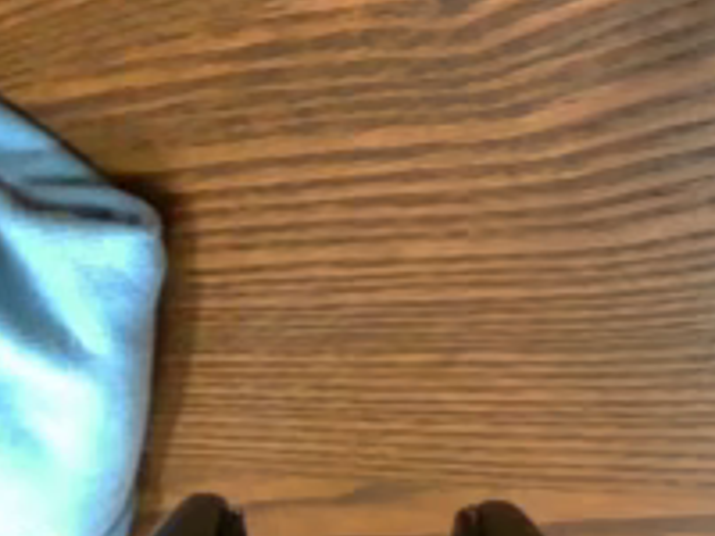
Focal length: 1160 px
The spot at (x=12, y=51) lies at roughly 20.0 centimeters from the camera.
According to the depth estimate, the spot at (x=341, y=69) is 16.6 centimeters from the camera.
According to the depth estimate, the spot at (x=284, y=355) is 21.6 centimeters from the camera.
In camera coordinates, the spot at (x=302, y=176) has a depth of 18.5 centimeters.
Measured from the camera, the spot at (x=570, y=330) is 17.7 centimeters away.
